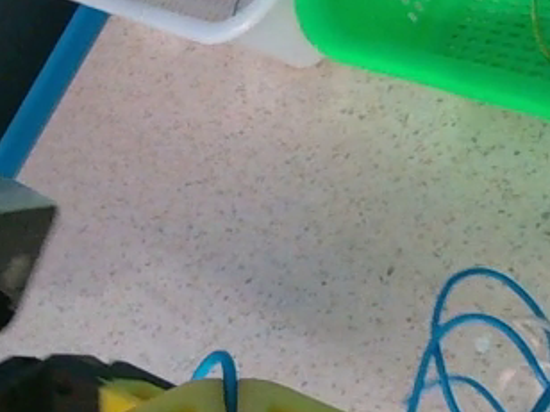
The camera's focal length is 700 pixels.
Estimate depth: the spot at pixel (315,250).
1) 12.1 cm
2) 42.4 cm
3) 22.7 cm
2

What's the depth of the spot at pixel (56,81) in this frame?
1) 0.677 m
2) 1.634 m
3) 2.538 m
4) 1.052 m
1

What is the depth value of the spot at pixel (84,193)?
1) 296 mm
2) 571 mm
2

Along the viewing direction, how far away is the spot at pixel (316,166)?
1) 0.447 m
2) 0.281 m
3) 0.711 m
1

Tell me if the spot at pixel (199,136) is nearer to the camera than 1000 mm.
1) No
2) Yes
2

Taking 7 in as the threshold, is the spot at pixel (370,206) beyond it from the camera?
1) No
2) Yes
2

